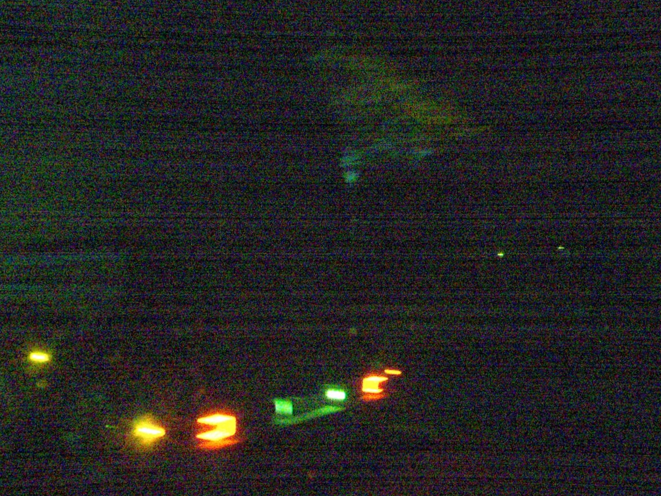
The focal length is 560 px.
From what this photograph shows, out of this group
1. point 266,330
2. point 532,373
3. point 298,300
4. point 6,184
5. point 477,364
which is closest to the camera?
point 266,330

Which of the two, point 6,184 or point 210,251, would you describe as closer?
point 210,251

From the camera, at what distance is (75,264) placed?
13.3ft

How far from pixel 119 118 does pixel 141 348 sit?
143 centimetres

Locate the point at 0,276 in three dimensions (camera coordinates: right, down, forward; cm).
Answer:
(-255, 23, 467)

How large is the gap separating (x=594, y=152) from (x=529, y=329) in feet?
17.1

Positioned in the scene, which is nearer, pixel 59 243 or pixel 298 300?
pixel 298 300

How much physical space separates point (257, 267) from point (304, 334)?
1.84 ft

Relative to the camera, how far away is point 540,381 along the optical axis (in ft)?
27.2

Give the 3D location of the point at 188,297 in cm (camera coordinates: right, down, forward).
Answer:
(-78, 27, 322)

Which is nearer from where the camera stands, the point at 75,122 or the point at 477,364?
the point at 75,122

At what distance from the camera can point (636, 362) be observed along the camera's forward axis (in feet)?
31.5

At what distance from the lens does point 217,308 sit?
333 cm

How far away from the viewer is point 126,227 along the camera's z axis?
4.16 m

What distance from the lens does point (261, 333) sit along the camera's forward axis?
3151mm

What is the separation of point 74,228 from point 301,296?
1.98 m

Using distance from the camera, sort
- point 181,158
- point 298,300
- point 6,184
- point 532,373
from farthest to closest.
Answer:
point 532,373
point 6,184
point 181,158
point 298,300

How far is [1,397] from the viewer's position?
4561mm

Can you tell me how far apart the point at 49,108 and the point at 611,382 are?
759 centimetres

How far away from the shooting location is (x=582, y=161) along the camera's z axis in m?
14.0

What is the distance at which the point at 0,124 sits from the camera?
4.62m

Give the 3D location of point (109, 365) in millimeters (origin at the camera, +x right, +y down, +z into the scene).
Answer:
(-1401, 730, 3733)

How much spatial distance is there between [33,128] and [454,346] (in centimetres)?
954
